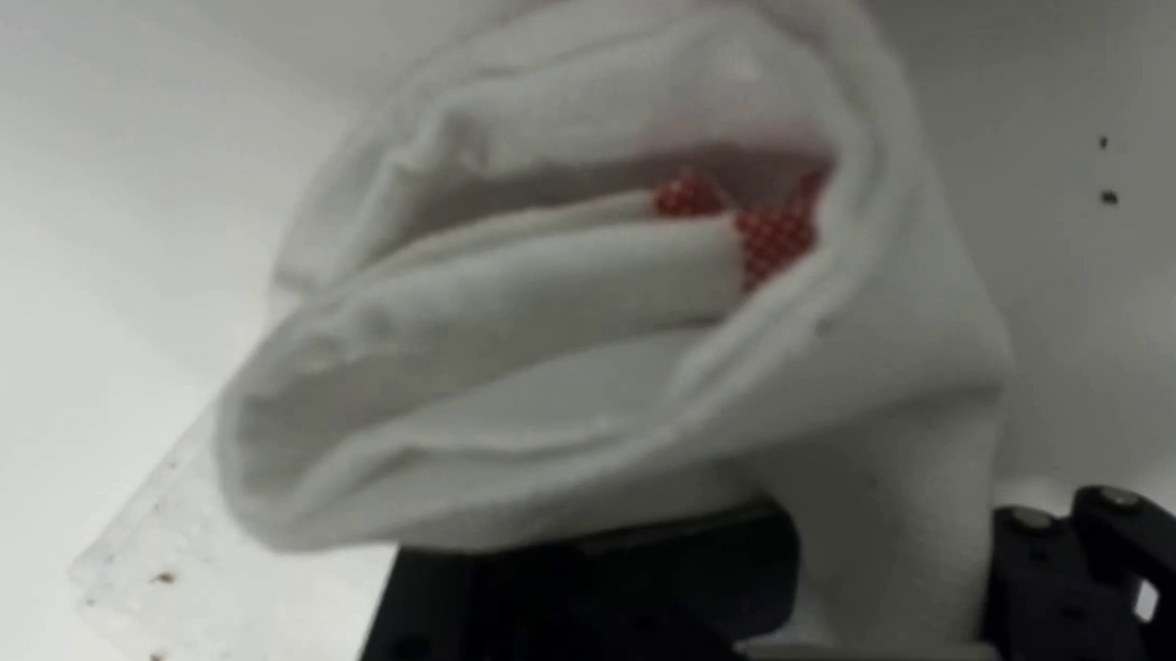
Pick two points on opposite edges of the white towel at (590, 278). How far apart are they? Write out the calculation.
Physical size ≈ 13.5 cm
Edge pixels: (293, 228), (1007, 350)
Apparent size = √((1007 − 293)² + (350 − 228)²) = 724 px
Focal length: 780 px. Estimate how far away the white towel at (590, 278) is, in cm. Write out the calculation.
Distance from the camera = focal length × physical size ÷ apparent size = 780 × 13.5 ÷ 724 = 14.5 cm
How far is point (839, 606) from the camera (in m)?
0.134
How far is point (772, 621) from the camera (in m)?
0.134
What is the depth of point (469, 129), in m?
0.132
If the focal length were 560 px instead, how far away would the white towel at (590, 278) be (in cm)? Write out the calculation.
Distance from the camera = focal length × physical size ÷ apparent size = 560 × 13.5 ÷ 724 = 10.4 cm
